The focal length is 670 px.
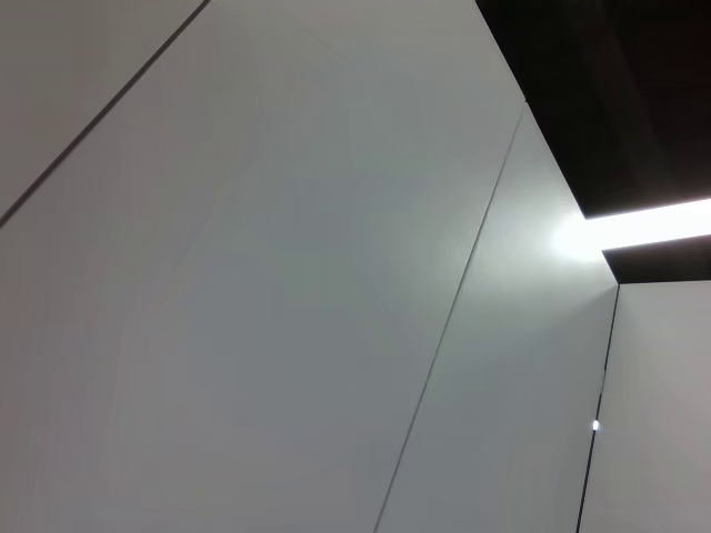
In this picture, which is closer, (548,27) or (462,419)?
(462,419)

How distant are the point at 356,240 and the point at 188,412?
23.4 cm

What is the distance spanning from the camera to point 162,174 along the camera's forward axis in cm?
46.8

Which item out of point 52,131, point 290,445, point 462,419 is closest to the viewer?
point 52,131

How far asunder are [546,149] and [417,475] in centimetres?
56.0

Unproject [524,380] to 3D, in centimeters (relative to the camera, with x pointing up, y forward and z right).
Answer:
(-13.8, 84.6, 22.0)

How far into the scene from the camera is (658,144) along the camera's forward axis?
2.656 meters

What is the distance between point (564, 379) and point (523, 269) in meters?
0.178

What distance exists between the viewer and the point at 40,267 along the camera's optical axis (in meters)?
0.394

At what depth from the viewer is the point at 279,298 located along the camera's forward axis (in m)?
0.535

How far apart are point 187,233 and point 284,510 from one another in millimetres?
218

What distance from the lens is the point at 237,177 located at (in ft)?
1.706

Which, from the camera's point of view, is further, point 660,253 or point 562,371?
point 660,253

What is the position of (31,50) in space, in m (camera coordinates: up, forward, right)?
(0.131, 0.407, -0.188)

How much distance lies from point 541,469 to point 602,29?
1.924 metres

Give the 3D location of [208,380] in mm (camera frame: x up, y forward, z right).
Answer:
(-77, 473, -97)

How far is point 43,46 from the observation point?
0.415 m

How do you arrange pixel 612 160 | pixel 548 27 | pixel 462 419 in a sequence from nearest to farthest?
pixel 462 419
pixel 548 27
pixel 612 160

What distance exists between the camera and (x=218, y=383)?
478 mm

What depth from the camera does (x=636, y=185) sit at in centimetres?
290.5

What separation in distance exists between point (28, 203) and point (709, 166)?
2783 millimetres

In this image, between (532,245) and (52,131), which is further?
(532,245)

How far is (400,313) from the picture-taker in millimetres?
656
